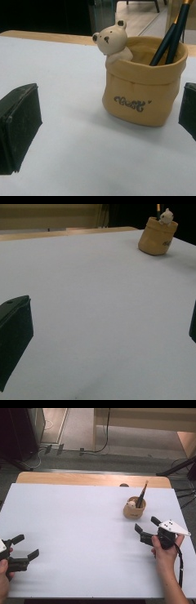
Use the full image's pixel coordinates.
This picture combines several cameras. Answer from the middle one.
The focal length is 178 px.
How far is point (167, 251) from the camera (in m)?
0.490
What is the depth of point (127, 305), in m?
0.257
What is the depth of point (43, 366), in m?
0.160
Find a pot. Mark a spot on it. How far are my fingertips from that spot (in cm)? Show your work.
Where the fingertips would meet: pixel (108, 305), depth ≈ 11.2 cm
Pot: pixel (157, 237), depth ≈ 42.3 cm
Forward = object depth - fingertip depth = 42.3 - 11.2 = 31.1 cm
Right of the fingertips ≈ 14.4 cm
Down from the fingertips ≈ -15.8 cm
Total distance = √(forward² + right² + down²) = √(31.1² + 14.4² + (-15.8)²) = 37.7 cm
